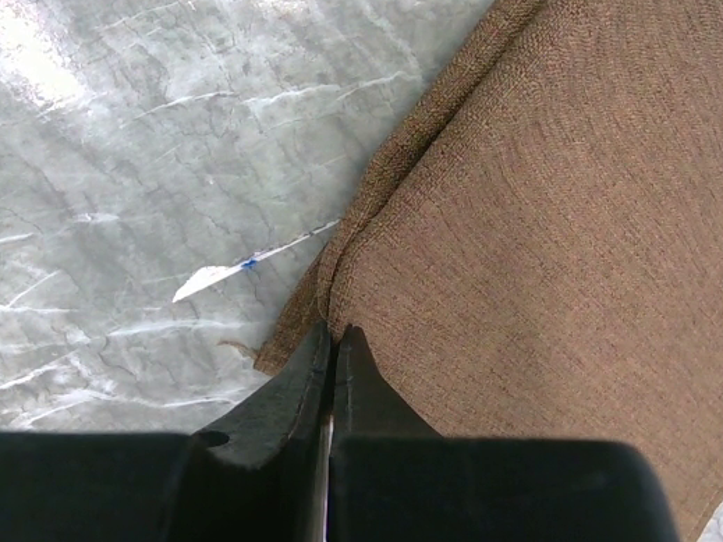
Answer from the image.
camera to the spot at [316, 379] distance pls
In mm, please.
103 mm
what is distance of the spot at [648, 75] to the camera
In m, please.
0.175 m
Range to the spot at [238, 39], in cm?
14.9 cm
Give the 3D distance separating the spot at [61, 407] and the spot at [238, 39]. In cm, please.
12.5 cm
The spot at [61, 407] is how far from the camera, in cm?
17.1 cm
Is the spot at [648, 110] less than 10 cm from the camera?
Nope
